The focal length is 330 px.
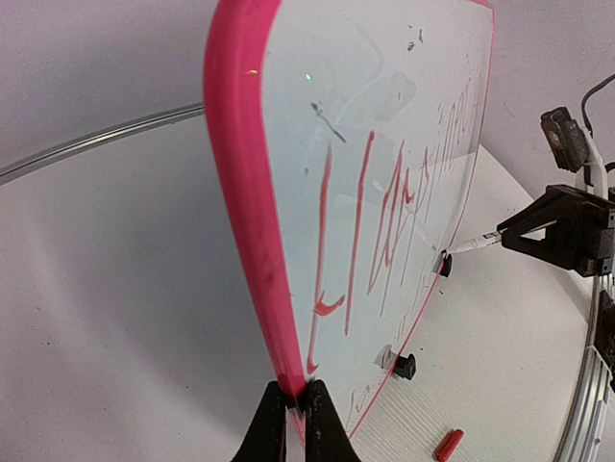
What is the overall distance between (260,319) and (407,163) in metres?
0.071

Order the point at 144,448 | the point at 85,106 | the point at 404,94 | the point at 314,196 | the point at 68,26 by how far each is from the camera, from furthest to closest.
1. the point at 85,106
2. the point at 68,26
3. the point at 144,448
4. the point at 404,94
5. the point at 314,196

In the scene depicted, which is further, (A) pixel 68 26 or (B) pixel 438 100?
(A) pixel 68 26

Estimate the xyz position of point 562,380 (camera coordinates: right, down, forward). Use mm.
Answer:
(410, 242, 354)

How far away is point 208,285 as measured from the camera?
0.989ft

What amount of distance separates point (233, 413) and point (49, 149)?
38.3 centimetres

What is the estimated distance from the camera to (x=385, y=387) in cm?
28.8

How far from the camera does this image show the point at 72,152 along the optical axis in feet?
1.116

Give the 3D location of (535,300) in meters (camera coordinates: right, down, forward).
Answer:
(0.392, 0.125, 0.435)

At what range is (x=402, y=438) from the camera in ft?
0.851

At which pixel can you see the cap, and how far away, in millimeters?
(448, 444), 259 millimeters

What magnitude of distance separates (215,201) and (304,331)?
308mm

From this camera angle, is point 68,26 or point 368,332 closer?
point 368,332

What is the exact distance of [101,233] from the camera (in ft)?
0.963

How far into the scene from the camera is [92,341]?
9.16 inches

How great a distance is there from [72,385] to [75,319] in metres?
0.060

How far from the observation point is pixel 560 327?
420 millimetres

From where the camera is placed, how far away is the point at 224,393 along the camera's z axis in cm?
24.6
